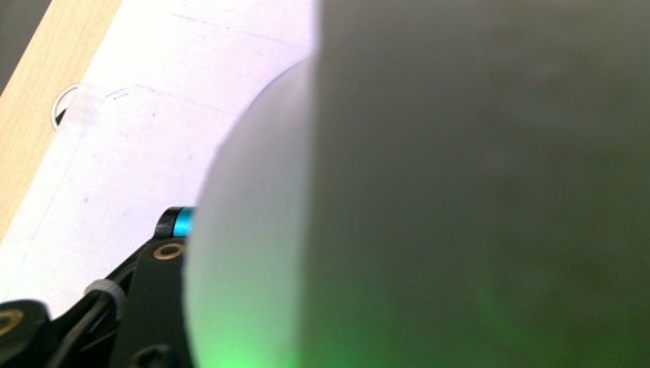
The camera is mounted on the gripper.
Question: Point (249,39) closer than 5 inches to the lens? (Y/N)
Answer: N

Question: How far into the scene is point (112,220), counting from the camera? Tell me briefly.
Answer: Depth: 10.2 inches.

Question: Estimate the true distance between point (91,144) and point (112,220). Tell me briefly.
Answer: The distance is about 2.7 inches.

Question: Range to point (91,144)? Tell me briefly.
Answer: About 10.8 inches.

Question: Estimate the distance from the camera to point (184,109). Tell me briefly.
Answer: 10.8 inches or so.

Question: What is the true 3D distance from point (180,83) to point (249,39)? Tell me briefly.
Answer: Straight line: 2.7 inches.

